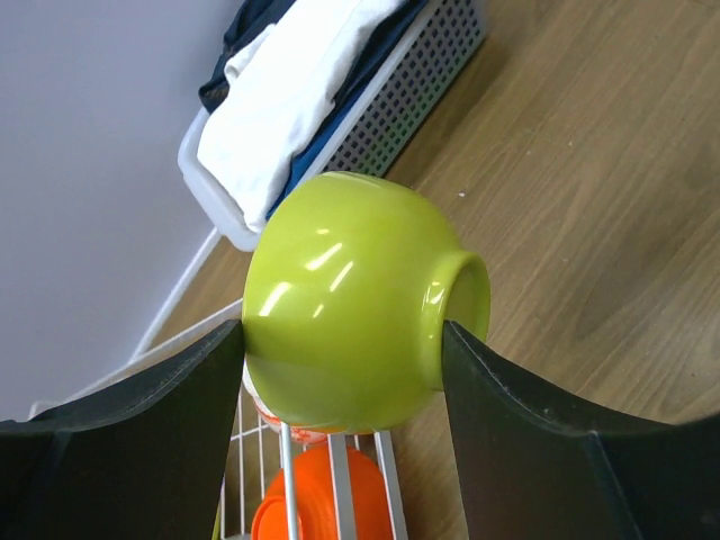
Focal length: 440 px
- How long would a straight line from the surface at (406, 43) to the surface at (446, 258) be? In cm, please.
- Roughly 26.0 centimeters in a straight line.
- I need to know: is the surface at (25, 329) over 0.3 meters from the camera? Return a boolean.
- true
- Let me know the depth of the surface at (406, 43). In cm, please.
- It's about 34.3 centimeters away.
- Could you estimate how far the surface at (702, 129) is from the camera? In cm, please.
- The depth is 29.4 centimeters.
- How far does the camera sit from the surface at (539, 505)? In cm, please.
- Maybe 6.5 centimeters.
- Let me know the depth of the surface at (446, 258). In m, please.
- Close to 0.152 meters.
